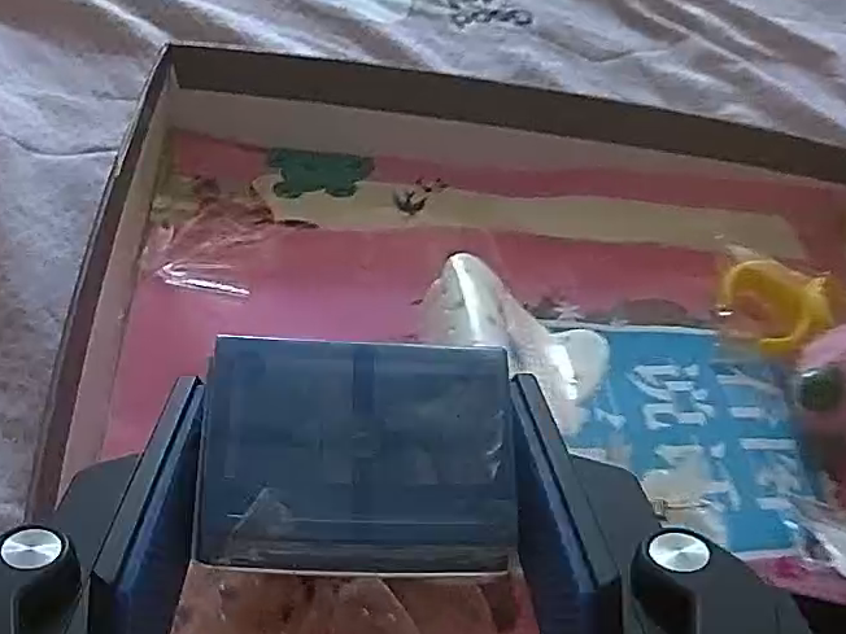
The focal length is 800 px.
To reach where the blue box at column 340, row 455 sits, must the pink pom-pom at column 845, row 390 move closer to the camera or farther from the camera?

closer

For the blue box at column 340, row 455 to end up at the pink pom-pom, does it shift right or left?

right

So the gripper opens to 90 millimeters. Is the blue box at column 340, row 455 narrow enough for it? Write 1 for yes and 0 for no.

1

